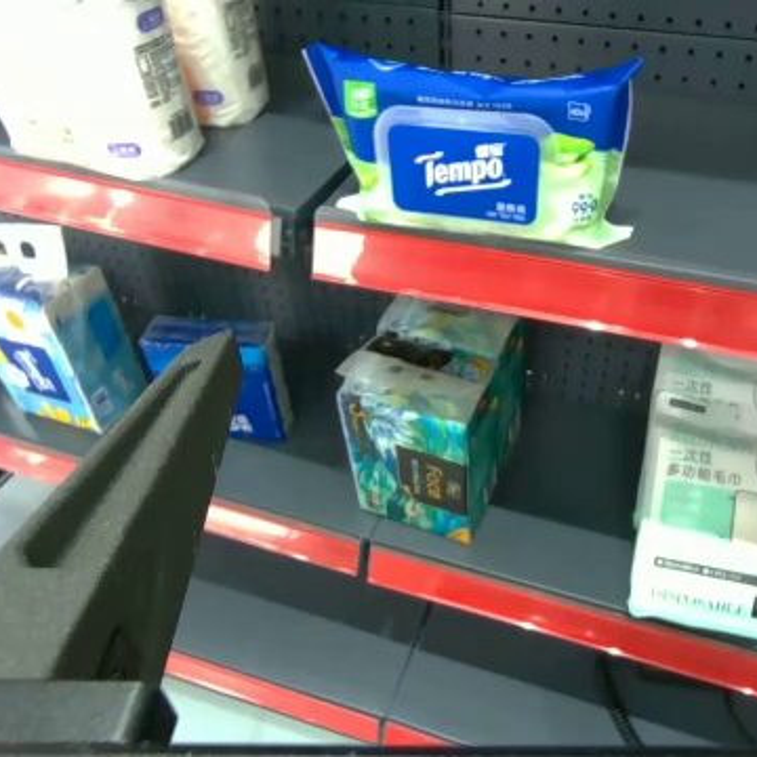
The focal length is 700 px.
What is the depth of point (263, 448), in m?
0.830
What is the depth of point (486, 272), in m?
0.448
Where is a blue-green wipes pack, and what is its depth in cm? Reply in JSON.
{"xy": [472, 146], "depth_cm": 40.7}
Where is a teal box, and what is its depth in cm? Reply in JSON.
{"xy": [427, 411], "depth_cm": 61.9}
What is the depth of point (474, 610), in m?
0.706
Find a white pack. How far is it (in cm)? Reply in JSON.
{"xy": [728, 495], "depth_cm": 68.4}
